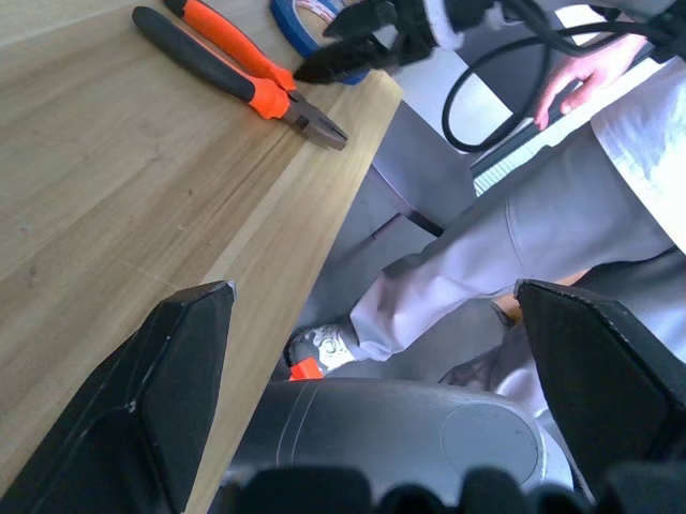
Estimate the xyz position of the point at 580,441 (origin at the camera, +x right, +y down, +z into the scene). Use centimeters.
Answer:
(4.4, 3.3, 7.7)

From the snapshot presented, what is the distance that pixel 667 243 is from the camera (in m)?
0.525

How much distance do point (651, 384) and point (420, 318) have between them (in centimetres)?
77.5

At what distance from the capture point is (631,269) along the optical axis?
22.50 inches

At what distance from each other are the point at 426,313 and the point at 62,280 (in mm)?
706

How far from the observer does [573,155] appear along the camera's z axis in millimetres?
569

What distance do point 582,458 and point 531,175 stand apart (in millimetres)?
612

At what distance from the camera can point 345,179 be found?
32.1 cm

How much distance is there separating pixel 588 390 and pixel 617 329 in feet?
0.041

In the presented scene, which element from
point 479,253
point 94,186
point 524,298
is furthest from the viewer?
point 479,253

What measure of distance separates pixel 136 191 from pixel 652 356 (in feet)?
0.677

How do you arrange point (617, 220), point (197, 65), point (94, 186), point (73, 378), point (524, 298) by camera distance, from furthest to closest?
1. point (617, 220)
2. point (197, 65)
3. point (94, 186)
4. point (73, 378)
5. point (524, 298)

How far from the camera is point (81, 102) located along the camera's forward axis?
203 millimetres

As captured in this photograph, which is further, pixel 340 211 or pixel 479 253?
pixel 479 253

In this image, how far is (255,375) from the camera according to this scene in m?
0.200

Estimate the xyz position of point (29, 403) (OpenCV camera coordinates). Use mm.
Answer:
(-106, 49, 143)

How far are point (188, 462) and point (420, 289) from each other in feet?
2.408

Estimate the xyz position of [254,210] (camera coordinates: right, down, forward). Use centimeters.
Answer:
(-5.1, -2.9, 24.7)

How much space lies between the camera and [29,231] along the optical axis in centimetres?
16.5

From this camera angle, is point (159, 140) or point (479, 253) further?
point (479, 253)

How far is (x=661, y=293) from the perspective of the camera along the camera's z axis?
20.98 inches

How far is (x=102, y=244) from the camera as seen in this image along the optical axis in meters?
0.182

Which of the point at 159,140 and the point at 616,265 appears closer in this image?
the point at 159,140
